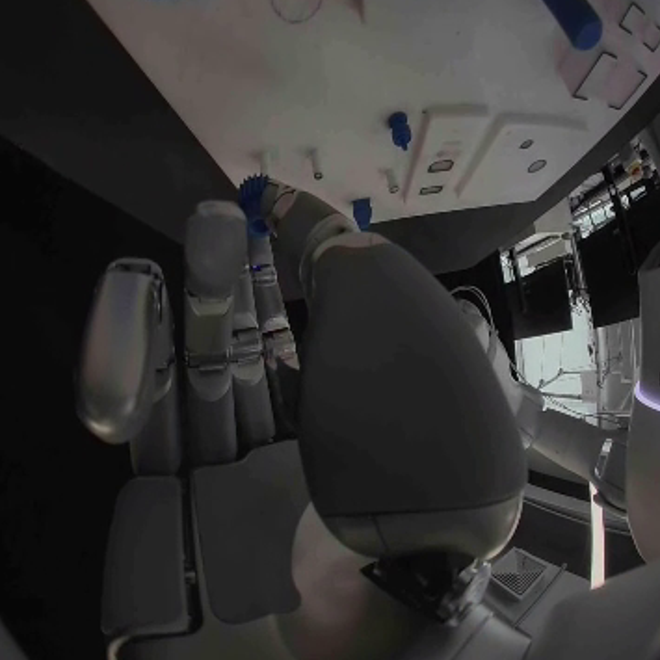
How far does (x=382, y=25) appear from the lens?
0.263 feet

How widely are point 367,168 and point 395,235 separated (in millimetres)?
173

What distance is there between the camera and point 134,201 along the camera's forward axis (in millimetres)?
174

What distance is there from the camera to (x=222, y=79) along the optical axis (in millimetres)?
97

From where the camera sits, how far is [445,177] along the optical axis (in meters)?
0.208

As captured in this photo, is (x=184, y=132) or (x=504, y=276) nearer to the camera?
(x=184, y=132)

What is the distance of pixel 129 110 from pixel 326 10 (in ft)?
0.410

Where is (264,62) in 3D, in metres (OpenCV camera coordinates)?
(-0.033, -0.110, 0.095)

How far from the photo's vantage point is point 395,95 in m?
0.127

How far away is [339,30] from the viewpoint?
8.5cm

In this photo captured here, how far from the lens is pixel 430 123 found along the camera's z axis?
0.142 m

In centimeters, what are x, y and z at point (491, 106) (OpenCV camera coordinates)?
(12.1, -12.5, 13.0)

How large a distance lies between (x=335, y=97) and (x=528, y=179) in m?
0.246

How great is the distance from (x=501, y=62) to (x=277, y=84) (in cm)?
13.9

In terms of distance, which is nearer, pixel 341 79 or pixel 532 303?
pixel 341 79

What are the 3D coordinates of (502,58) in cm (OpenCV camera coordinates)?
(10.8, -12.6, 9.2)

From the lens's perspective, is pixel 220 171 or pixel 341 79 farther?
pixel 220 171

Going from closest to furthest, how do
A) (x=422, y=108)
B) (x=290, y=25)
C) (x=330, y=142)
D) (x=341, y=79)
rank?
(x=290, y=25) → (x=341, y=79) → (x=422, y=108) → (x=330, y=142)

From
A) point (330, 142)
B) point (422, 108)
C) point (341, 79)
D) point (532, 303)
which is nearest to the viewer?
point (341, 79)

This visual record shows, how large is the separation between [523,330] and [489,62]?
64.19 inches

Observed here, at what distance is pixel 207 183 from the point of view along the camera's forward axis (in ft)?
0.599

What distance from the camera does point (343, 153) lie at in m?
0.175
